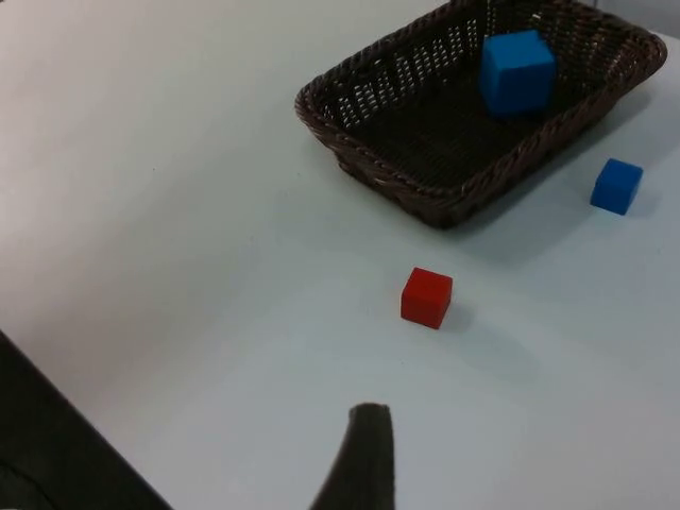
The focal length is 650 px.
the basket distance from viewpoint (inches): 19.8
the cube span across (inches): 2.6
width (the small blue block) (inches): 1.2
